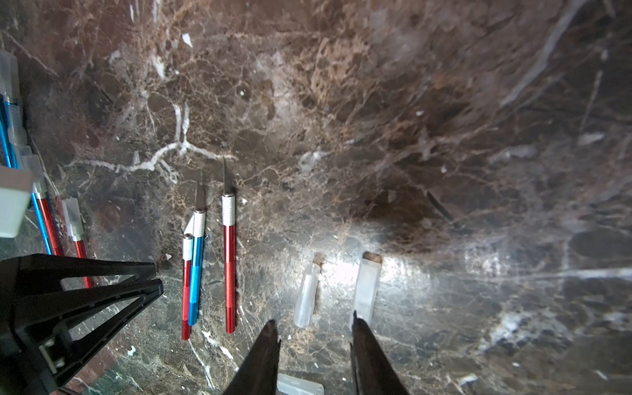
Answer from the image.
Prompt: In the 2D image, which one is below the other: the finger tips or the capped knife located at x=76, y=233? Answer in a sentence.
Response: The finger tips appear below the capped knife located at x=76, y=233 in the 2D image.

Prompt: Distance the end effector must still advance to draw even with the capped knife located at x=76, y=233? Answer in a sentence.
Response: I'd say 144 mm.

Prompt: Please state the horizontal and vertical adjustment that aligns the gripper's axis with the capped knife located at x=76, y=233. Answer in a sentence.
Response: It's 269 mm to the left and 52 mm down in the gripper's frame.

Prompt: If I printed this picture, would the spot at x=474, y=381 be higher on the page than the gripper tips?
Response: No.

